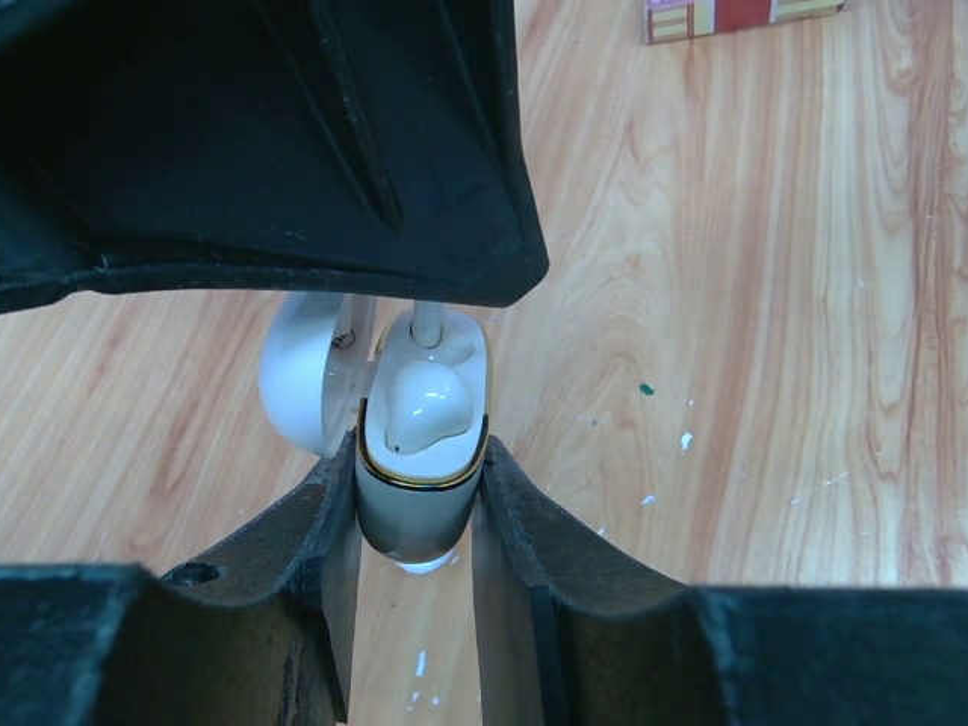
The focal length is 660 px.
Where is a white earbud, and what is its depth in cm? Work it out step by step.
Position in the image: (427, 392)
Opposite edges: (386, 407), (473, 405)
Size in the image = sqrt((473 - 386)^2 + (407 - 405)^2) = 87 px
Physical size ≈ 1.4 cm
Depth = focal length * physical size / size in the image = 660 * 1.4 / 87 = 10.6 cm
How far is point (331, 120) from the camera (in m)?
0.08
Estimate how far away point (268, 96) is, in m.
0.08
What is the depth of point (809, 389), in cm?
23.5
